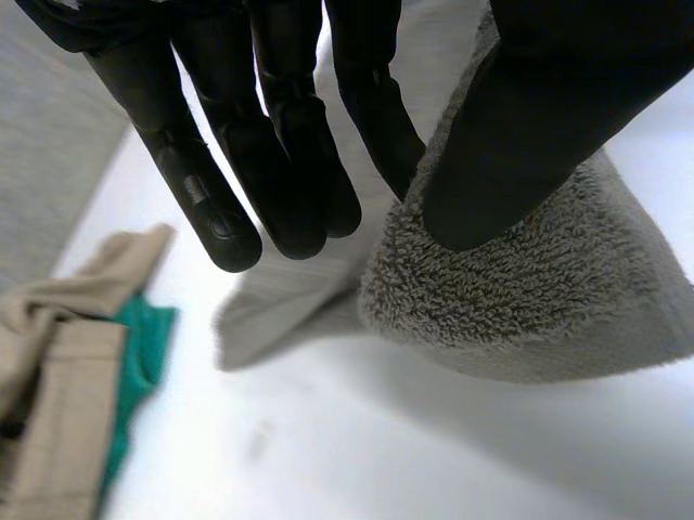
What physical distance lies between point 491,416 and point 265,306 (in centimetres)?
18.3

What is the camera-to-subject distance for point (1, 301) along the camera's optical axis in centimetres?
36.0

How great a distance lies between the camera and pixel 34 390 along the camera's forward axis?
344 mm

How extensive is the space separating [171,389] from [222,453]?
0.296ft

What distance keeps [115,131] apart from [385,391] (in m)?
0.678

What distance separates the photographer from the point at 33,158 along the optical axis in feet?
2.059

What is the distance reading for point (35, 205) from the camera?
25.13 inches

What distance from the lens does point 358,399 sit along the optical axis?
0.250 metres

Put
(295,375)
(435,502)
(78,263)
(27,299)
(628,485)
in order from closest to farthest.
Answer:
(628,485) → (435,502) → (295,375) → (27,299) → (78,263)

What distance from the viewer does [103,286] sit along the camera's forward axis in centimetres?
41.7

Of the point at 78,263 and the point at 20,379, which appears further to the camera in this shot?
the point at 78,263

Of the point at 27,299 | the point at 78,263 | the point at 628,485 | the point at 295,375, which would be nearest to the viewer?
the point at 628,485

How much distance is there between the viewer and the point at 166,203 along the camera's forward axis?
50.5cm

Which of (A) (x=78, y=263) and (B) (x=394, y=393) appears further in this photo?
(A) (x=78, y=263)

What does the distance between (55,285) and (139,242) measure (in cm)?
8.8

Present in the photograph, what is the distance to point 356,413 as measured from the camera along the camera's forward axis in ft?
0.810

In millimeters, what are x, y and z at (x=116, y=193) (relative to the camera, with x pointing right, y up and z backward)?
(-344, 105, -629)

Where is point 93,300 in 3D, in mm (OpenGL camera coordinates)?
(-252, -37, -419)

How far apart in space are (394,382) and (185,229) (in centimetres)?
30.4

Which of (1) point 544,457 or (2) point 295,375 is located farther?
(2) point 295,375

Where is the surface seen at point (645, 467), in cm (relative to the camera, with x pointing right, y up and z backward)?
(12.2, -8.4, -17.3)

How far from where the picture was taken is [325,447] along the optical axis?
0.247m

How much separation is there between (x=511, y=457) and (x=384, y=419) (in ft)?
0.224
